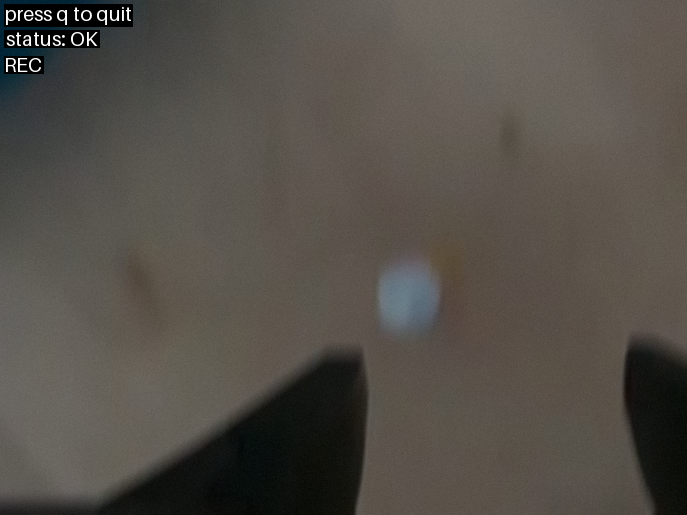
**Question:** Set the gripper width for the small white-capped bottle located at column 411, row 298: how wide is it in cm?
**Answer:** 2.1 centimetres wide.

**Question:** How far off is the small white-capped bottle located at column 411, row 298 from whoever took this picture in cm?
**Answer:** Depth: 21.1 centimetres.

